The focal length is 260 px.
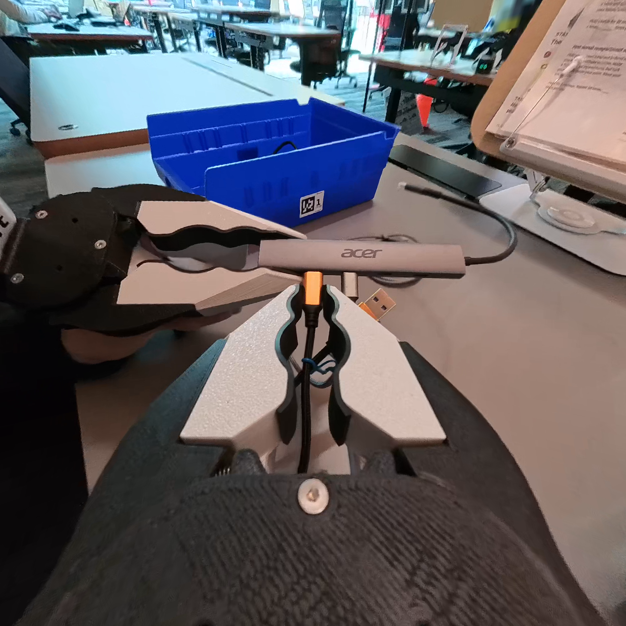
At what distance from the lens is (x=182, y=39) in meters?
4.406

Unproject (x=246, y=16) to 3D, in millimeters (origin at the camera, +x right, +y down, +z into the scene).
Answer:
(-790, -3546, 3144)

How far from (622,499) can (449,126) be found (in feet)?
13.704

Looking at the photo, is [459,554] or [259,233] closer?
[459,554]

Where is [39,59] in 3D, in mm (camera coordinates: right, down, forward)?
(-1154, -1070, 1107)

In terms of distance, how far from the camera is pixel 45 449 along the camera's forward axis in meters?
0.186

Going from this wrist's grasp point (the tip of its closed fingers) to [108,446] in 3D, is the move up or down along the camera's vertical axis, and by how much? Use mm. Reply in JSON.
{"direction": "down", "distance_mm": 108}

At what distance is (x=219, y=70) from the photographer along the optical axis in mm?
1057

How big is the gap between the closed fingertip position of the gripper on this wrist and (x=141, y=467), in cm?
11.3

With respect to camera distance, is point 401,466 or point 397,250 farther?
point 397,250

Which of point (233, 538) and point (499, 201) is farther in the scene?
point (499, 201)

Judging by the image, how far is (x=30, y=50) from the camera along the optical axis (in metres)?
2.000

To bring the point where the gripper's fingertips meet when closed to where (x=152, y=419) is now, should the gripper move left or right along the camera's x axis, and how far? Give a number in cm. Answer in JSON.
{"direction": "left", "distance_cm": 4.1}

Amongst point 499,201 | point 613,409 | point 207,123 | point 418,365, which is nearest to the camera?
point 418,365

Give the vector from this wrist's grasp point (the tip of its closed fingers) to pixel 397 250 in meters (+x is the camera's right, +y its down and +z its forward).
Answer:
(0.049, -0.022, 0.000)

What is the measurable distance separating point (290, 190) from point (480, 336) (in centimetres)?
27.1

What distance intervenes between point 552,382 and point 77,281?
35.8cm

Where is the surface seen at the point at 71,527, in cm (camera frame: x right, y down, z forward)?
(-14.8, 13.2, 16.1)

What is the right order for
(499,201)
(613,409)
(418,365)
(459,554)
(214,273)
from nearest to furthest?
(459,554), (418,365), (214,273), (613,409), (499,201)

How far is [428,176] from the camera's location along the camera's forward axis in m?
0.517

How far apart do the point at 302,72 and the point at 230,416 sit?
3870 millimetres

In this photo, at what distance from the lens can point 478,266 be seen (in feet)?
1.104

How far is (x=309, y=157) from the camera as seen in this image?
309 mm

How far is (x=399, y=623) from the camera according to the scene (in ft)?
0.120

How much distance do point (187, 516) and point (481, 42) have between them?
3.015 m

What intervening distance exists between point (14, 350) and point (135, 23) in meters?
6.217

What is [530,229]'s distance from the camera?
0.391 metres
